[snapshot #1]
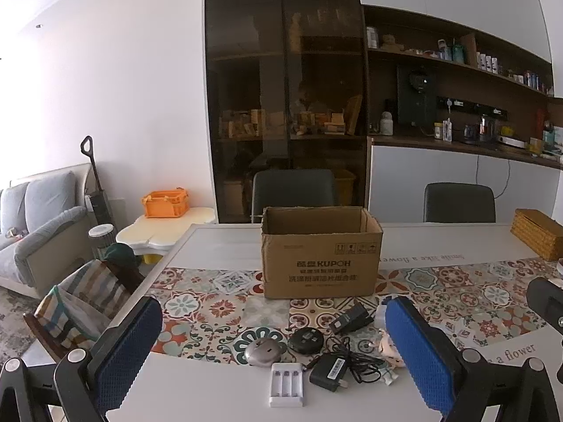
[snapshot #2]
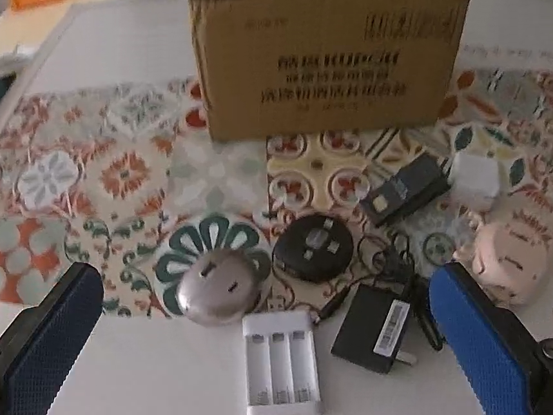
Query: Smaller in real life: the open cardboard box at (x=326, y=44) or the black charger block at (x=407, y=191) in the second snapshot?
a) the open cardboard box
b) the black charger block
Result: b
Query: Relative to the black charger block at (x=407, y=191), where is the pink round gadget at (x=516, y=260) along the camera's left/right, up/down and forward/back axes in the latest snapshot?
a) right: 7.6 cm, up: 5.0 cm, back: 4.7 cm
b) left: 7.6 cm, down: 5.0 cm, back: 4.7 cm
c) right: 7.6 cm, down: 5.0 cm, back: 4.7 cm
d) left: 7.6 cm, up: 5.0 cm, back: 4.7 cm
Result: c
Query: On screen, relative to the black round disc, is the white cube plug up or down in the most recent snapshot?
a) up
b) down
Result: a
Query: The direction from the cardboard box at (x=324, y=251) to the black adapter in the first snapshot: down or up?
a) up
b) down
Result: b
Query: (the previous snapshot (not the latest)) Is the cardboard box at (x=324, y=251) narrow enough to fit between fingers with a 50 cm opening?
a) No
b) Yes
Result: b
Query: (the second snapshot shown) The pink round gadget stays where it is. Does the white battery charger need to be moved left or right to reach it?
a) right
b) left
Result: a
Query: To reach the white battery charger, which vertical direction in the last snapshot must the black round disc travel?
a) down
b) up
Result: a
